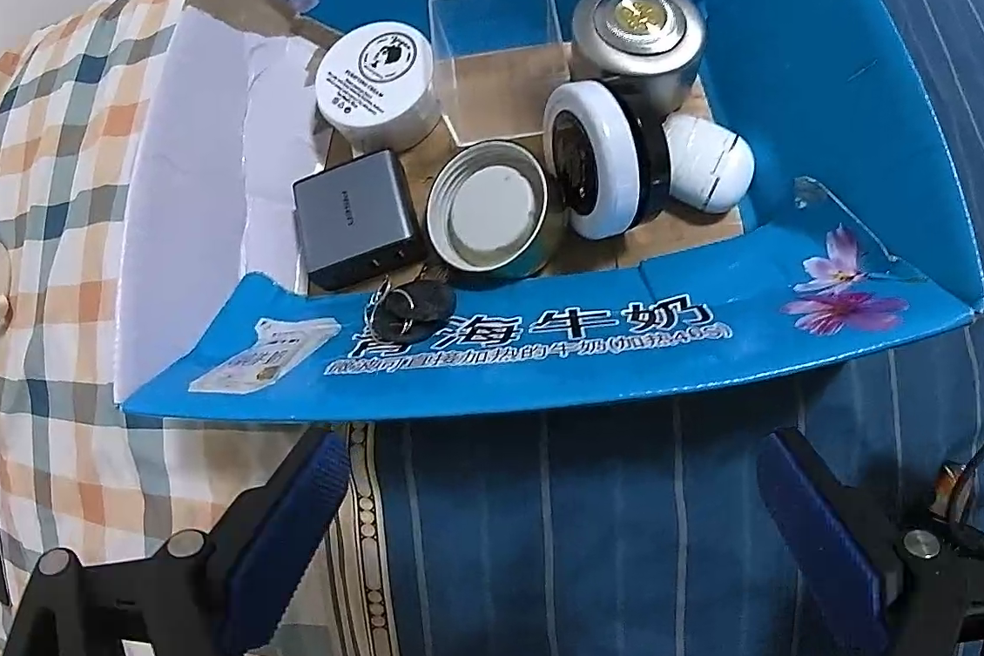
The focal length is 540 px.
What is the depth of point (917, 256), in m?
0.18
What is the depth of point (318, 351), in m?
0.20
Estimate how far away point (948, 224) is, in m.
0.16
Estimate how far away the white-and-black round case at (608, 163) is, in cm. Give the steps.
Actual size ≈ 6.7 cm
Edge pixels: (590, 80), (624, 231)
Size in pixels = √((624 - 590)² + (231 - 80)²) = 155 px
Distance from the camera = focal length · actual size / size in pixels = 540 · 6.7 / 155 = 23.3 cm
